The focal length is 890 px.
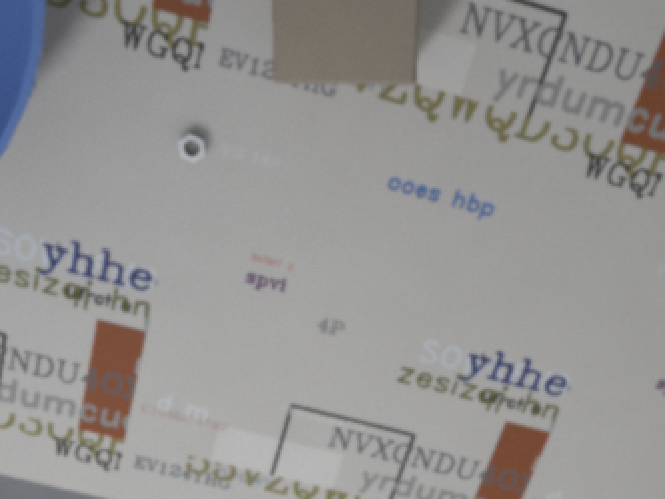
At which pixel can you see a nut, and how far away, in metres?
(189, 155), 0.345 metres

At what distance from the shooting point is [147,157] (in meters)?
0.349

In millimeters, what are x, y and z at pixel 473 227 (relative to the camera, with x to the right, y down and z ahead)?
(57, -8, 357)

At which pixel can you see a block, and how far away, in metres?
(345, 13), 0.291 metres

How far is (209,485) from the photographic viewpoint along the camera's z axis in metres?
0.396

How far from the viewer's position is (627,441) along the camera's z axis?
38.6 centimetres

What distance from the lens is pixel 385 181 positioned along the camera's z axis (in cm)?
35.1

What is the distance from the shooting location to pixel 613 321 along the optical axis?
36.9 cm

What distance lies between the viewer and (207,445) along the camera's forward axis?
1.277 ft

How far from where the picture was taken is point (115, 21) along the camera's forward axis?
13.15 inches

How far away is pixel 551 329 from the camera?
14.57 inches
